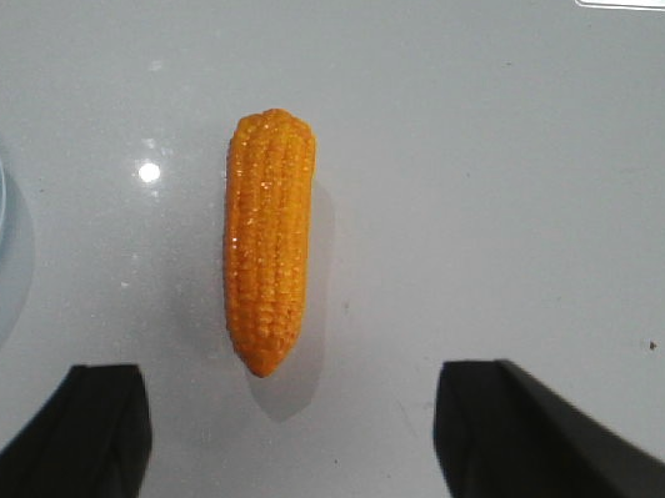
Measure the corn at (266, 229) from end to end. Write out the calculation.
True span: about 13.4 cm
Endpoints: (257, 374), (274, 109)
Span in the image = sqrt((274 - 257)^2 + (374 - 109)^2) = 266 px
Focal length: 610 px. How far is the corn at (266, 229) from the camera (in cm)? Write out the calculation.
Depth = focal length * true span / span in the image = 610 * 13.4 / 266 = 30.7 cm
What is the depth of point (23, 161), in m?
0.355
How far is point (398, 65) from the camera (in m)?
0.379
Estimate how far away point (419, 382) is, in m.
0.301
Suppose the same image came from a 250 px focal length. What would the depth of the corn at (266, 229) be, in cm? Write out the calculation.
Depth = focal length * true span / span in the image = 250 * 13.4 / 266 = 12.6 cm
